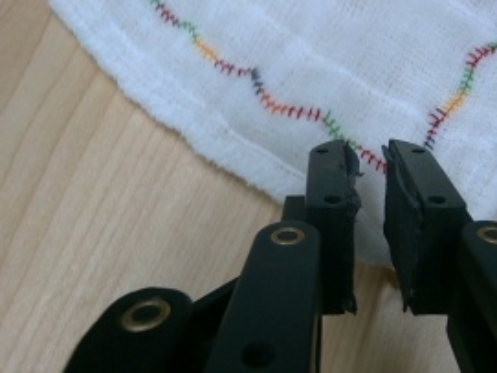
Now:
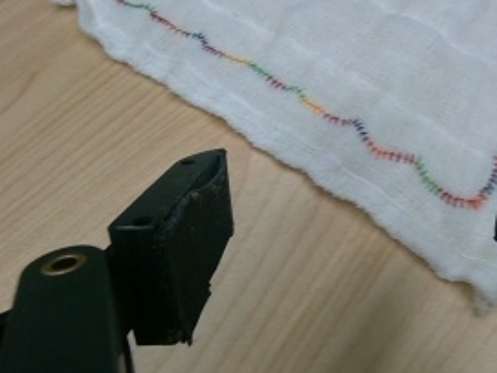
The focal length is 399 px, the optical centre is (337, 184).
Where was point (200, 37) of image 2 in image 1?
out of view
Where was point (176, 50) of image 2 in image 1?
out of view
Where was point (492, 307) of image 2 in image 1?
hidden
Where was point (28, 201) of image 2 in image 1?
out of view
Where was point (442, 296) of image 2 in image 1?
hidden
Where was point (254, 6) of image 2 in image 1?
out of view
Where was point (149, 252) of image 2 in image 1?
on the gripper
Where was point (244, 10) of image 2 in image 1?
out of view
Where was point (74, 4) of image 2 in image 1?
out of view
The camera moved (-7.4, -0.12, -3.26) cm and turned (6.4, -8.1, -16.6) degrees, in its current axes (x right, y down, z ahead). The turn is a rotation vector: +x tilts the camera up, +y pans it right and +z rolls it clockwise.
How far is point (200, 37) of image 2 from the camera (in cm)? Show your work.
In image 1: out of view, so can't triangulate
Depth ≈ 19.6 cm
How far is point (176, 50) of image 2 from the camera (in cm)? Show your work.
In image 1: out of view, so can't triangulate
Depth ≈ 19.2 cm
